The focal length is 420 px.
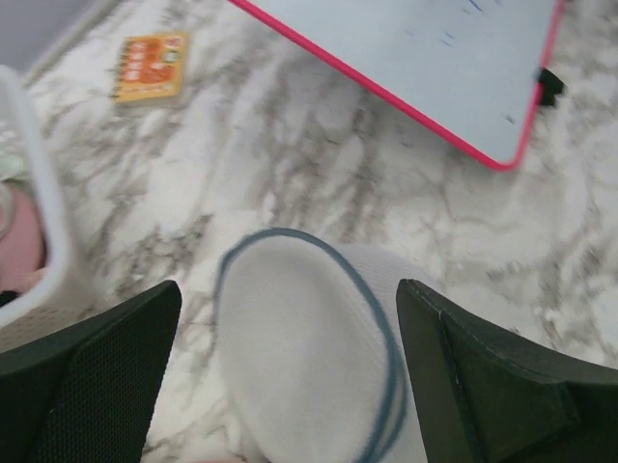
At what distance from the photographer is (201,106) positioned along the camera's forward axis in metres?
0.47

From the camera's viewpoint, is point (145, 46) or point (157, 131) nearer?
point (157, 131)

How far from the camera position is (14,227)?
1.171 ft

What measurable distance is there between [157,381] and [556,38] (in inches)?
19.91

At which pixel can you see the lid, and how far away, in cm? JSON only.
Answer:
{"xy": [310, 357], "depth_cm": 25.2}

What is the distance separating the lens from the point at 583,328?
319mm

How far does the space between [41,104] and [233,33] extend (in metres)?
0.25

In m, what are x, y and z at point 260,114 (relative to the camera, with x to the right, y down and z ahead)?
(-0.053, -0.127, 0.454)

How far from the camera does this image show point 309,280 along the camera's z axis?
0.25 metres

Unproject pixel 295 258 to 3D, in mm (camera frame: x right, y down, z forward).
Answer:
(-8, 16, 256)

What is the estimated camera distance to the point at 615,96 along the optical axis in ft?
1.31

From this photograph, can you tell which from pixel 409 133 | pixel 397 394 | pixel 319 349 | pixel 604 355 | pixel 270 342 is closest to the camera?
pixel 397 394

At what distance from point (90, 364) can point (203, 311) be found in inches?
11.39

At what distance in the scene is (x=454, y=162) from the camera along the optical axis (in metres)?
0.40

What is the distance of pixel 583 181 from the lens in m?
0.37

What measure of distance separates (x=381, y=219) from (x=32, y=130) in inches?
12.09

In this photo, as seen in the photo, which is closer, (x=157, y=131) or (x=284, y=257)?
(x=284, y=257)

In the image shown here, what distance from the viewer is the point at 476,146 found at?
328 mm
